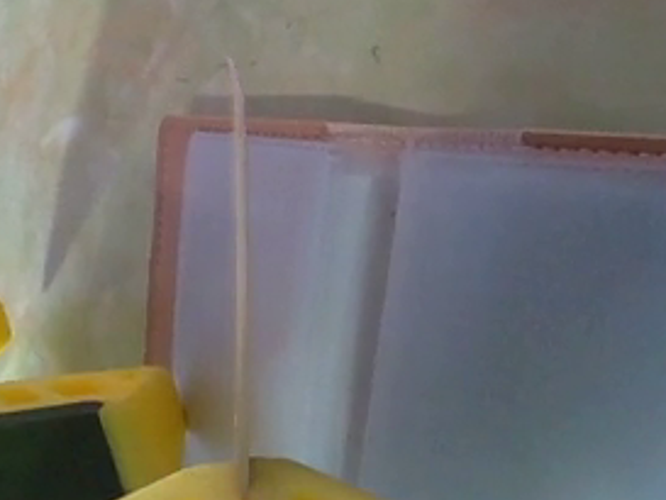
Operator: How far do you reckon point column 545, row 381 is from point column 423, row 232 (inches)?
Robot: approximately 1.2 in
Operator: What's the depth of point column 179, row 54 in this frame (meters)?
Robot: approximately 0.226 m
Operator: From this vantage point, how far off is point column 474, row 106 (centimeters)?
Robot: approximately 15.5 cm
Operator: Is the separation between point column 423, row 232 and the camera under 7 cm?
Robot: no
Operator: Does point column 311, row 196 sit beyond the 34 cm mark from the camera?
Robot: no
